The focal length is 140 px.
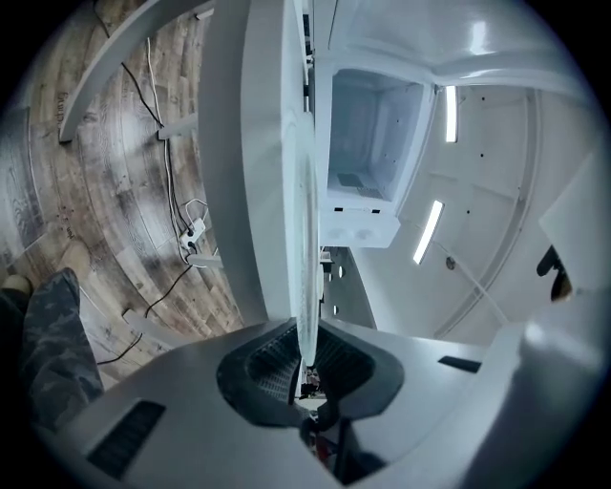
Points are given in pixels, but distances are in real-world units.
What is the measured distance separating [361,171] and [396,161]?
0.189 m

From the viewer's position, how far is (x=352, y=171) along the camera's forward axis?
0.487 m

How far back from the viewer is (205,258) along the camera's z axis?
762mm

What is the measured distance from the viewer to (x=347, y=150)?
45.7cm

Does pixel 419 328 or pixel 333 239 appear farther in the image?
pixel 419 328

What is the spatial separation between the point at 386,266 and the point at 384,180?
13.008ft

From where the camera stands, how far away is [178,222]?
693 mm

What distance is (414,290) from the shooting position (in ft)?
9.490

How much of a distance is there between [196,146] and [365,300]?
383.5 centimetres

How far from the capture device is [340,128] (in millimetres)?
404

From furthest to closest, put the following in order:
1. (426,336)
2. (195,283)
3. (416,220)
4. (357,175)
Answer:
(416,220) → (426,336) → (195,283) → (357,175)

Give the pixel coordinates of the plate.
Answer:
[306,239]

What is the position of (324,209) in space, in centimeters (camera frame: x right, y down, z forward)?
(5.4, -10.1, 37.0)

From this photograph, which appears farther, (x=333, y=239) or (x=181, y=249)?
(x=181, y=249)

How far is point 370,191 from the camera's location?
0.375 meters

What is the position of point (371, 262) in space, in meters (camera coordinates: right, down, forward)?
(2.003, 0.420, 3.978)

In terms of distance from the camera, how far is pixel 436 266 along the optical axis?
2344 millimetres

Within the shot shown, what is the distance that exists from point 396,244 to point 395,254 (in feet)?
1.035
